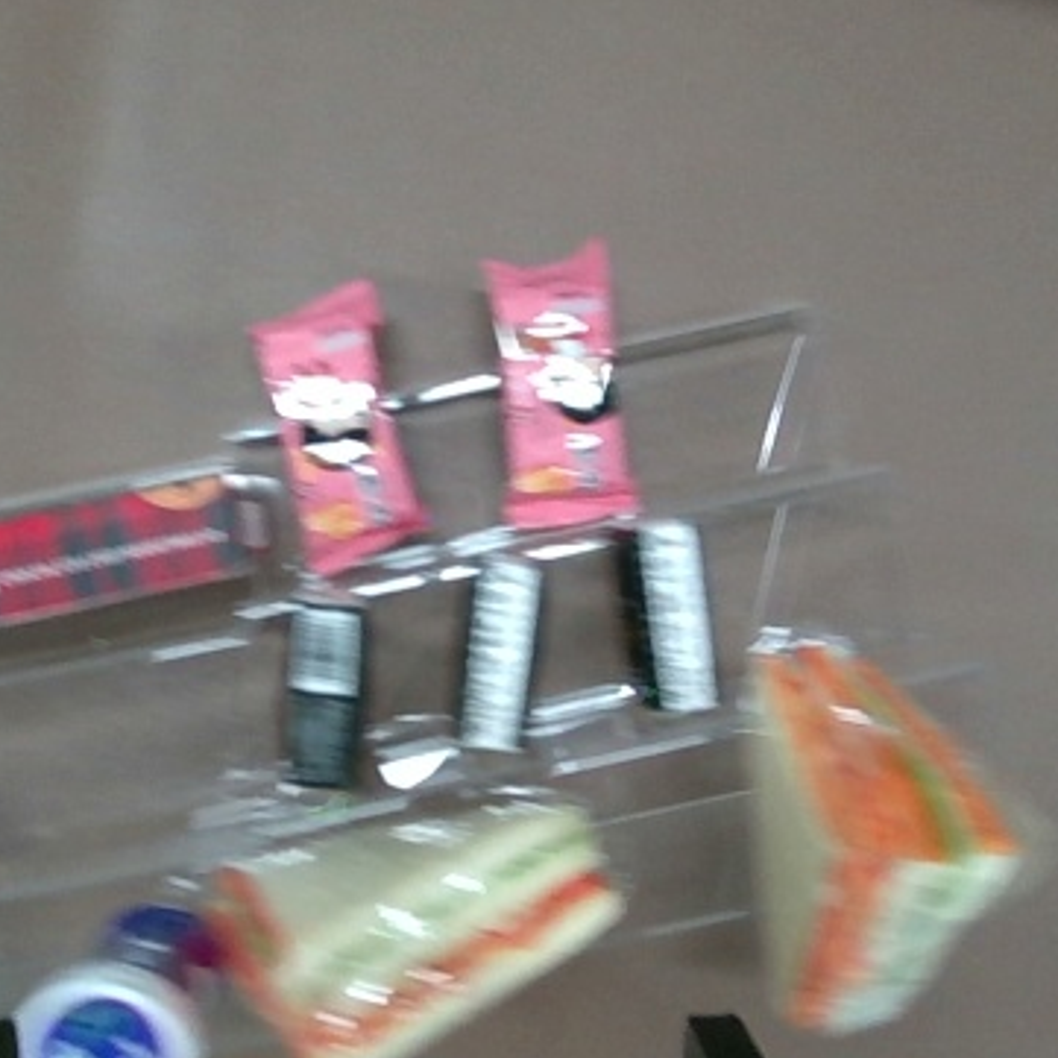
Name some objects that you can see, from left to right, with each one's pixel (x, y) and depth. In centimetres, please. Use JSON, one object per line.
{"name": "pink snack packet", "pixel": [356, 499], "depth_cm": 50.7}
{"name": "pink snack packet", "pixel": [555, 323], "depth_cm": 50.0}
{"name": "wrapped sandwich", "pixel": [880, 839], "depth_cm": 33.8}

